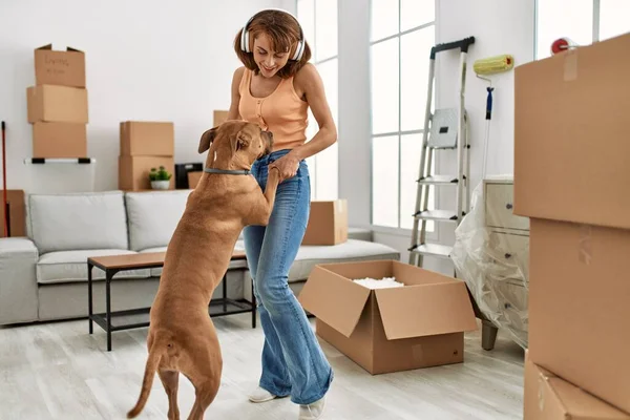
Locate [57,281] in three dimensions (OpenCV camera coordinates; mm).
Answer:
(-1503, 419, 3604)

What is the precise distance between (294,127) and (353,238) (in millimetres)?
2713

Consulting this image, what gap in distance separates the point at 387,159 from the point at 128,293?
6.86 feet

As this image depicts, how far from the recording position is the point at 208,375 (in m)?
1.67

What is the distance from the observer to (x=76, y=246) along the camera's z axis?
407 centimetres

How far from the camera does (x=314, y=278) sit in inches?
124

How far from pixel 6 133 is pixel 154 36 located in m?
1.50

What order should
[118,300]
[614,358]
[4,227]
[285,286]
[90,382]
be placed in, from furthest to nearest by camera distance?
[4,227]
[118,300]
[90,382]
[285,286]
[614,358]

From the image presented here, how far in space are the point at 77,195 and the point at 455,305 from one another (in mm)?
2768

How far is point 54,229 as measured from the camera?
4.06 m

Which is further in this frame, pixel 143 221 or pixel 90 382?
pixel 143 221

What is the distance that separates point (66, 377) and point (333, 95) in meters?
3.45

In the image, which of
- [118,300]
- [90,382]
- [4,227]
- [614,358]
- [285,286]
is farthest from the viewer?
[4,227]

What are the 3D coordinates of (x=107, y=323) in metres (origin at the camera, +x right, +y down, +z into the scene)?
(-1.05, 0.58, 3.12)

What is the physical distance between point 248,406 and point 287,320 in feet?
1.56

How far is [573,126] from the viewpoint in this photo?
1.32m

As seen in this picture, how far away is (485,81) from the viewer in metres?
3.66

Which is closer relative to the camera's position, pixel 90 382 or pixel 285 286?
pixel 285 286

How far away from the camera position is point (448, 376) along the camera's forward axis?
104 inches

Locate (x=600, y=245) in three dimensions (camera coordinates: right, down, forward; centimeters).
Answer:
(59, 7, 128)

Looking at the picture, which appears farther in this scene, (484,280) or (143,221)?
(143,221)

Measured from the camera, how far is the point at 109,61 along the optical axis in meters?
5.30

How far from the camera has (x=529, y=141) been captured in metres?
1.47
